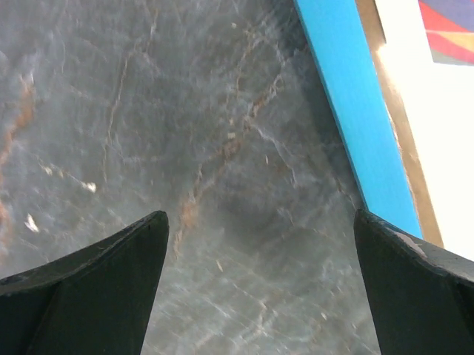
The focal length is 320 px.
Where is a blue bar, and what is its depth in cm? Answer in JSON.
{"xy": [329, 16], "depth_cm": 12.8}
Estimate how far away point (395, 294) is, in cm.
10.2
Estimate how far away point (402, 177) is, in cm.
14.6
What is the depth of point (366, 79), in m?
0.132
